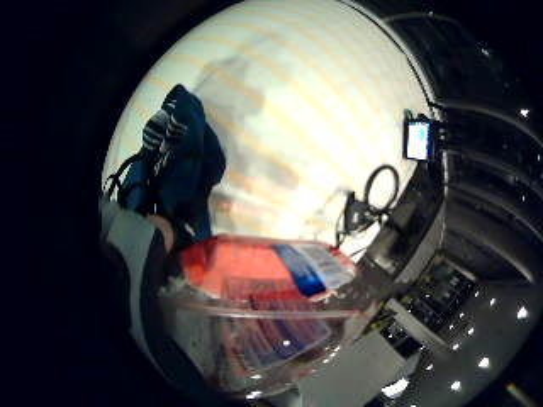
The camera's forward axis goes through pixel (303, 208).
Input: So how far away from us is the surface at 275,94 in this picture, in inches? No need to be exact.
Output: approx. 7 in
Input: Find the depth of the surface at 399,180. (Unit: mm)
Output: approx. 360 mm
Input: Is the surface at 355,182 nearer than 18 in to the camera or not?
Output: yes
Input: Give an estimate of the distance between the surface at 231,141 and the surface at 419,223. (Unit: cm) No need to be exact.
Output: approx. 167 cm
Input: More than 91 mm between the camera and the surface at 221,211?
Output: yes
